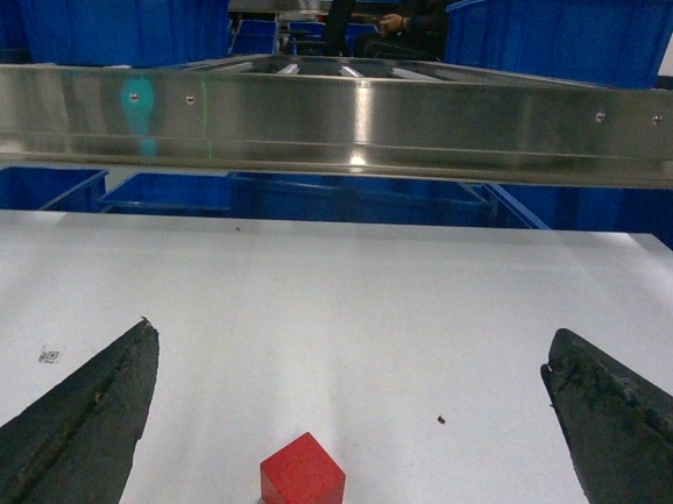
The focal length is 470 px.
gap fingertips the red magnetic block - 182 mm
